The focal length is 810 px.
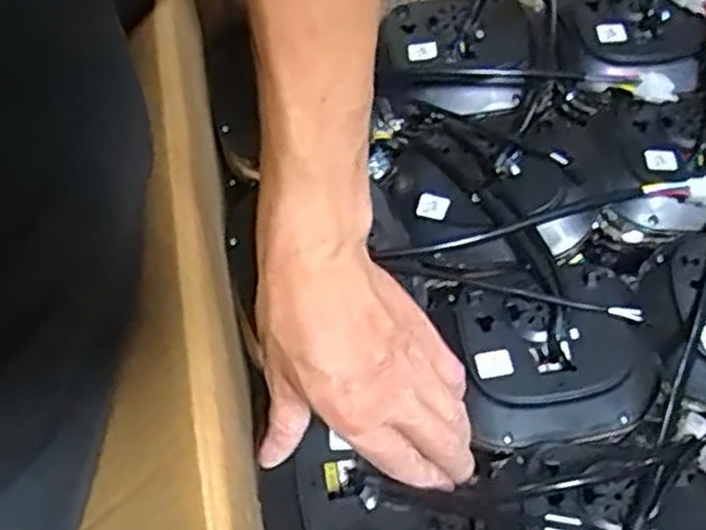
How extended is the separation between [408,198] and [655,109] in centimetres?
19.6

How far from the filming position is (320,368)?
0.406 m

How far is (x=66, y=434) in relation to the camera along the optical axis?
1.184 feet

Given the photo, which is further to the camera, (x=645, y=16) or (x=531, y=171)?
(x=645, y=16)

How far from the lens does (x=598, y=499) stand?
1.465 feet

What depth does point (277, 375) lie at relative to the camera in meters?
0.434

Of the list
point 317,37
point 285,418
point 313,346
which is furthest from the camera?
point 285,418

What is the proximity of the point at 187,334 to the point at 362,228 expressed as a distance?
105mm

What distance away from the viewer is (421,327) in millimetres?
441

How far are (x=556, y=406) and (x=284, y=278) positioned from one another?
195 mm

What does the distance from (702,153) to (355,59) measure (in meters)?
0.318

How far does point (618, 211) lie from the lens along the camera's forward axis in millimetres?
565

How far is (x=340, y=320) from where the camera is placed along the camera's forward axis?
410mm

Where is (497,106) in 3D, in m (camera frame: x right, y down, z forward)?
(0.107, -0.117, 0.593)

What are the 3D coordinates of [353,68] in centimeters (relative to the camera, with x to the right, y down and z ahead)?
(0.0, -9.3, 38.1)

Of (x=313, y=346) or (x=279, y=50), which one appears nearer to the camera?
(x=279, y=50)

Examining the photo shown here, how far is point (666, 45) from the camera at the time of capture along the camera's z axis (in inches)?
24.40

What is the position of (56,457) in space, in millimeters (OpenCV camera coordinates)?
(-134, 87, 373)

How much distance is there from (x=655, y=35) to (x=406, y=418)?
38.9 centimetres

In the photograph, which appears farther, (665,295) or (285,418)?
(665,295)

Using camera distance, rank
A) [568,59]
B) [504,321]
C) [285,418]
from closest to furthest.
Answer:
[285,418]
[504,321]
[568,59]

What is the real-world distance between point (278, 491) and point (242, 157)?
233 mm

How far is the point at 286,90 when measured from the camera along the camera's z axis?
371mm
